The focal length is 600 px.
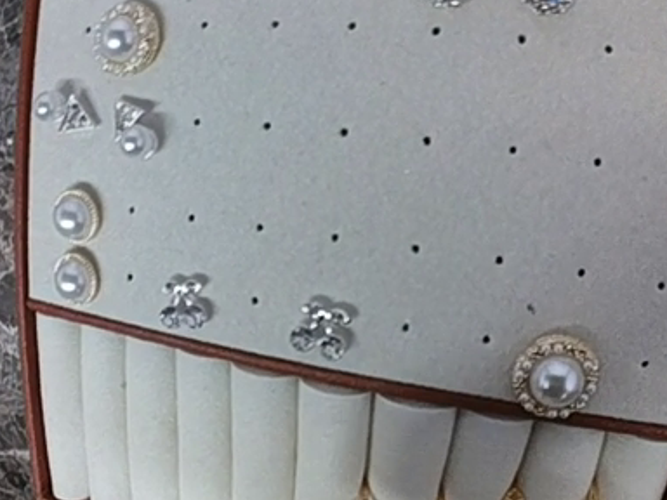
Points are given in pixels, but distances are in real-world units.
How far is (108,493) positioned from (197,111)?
9.7cm

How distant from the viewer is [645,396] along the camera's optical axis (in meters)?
0.09

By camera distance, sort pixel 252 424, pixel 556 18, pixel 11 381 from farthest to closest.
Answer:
pixel 11 381 > pixel 252 424 > pixel 556 18

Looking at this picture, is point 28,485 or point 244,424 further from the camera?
point 28,485

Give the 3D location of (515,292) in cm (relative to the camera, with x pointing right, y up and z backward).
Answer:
(3.1, -0.7, -9.8)

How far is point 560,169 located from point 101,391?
110 mm

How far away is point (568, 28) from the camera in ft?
0.29

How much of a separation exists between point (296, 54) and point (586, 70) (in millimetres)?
50

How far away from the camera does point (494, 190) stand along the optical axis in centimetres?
9.6

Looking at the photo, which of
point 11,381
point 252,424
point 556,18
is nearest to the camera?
point 556,18

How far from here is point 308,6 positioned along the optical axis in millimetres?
99

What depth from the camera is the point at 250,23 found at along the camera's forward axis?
103 mm

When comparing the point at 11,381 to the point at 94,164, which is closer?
the point at 94,164

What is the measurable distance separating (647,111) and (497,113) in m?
0.03

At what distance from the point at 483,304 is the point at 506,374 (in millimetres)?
13

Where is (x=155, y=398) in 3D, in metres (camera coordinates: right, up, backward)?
(-0.039, -0.033, -0.126)

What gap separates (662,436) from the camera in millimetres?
94

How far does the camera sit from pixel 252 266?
11.1 centimetres

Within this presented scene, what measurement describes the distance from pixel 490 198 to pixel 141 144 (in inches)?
2.55

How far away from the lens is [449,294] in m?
0.10

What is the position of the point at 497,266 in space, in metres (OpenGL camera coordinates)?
(0.028, -0.003, -0.098)

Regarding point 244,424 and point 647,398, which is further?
point 244,424

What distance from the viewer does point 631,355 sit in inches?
3.67
